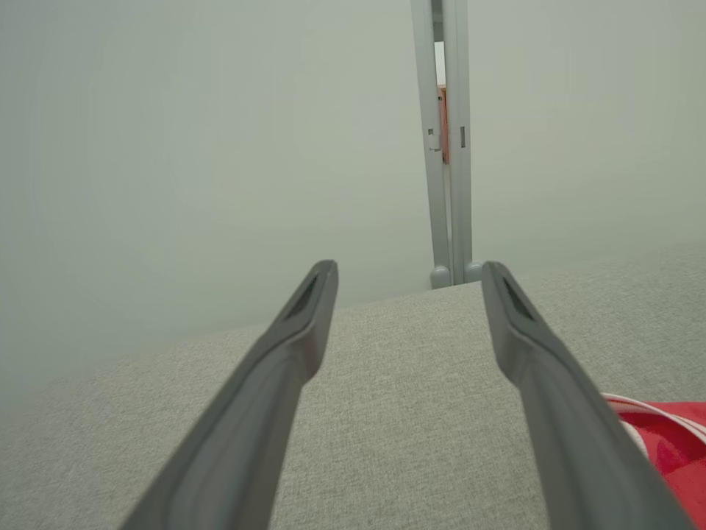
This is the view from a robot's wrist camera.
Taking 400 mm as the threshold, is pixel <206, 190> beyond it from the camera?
yes
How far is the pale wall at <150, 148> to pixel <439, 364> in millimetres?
553 mm
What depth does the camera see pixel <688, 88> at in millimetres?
546 mm
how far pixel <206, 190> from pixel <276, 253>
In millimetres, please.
153 mm
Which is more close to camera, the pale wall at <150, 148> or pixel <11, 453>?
pixel <11, 453>
